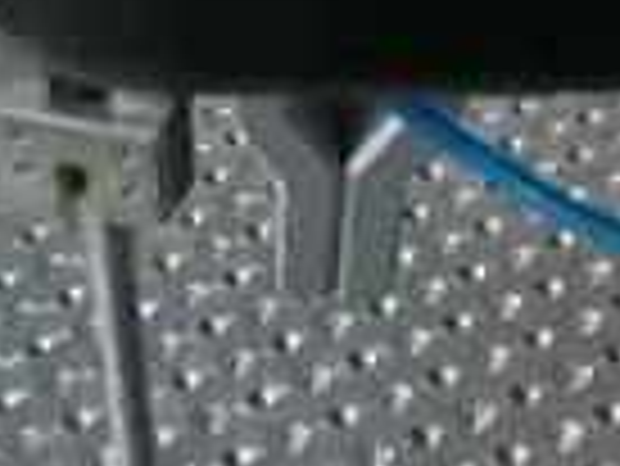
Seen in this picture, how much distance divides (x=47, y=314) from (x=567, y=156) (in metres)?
0.162

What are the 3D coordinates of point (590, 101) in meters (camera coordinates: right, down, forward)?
(0.087, -0.041, 0.432)

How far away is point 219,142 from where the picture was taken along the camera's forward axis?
1.366 feet

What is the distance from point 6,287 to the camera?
0.369 meters

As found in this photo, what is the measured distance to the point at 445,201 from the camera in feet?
1.298

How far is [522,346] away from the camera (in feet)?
1.155

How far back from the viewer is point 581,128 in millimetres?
421

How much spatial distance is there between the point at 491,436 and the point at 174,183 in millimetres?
135

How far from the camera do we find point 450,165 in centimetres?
40.9

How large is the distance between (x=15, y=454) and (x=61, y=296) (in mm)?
56

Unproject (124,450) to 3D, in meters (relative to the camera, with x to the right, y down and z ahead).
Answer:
(-0.037, 0.044, 0.275)

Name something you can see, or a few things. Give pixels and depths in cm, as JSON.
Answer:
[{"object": "small grey clip", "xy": [88, 156], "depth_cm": 21.9}, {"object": "thin metal post", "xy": [119, 373], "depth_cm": 26.0}]

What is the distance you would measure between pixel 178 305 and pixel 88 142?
0.149m

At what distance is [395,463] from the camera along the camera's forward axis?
322 millimetres

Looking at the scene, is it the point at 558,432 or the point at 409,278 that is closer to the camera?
the point at 558,432

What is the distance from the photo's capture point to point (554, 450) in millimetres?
326
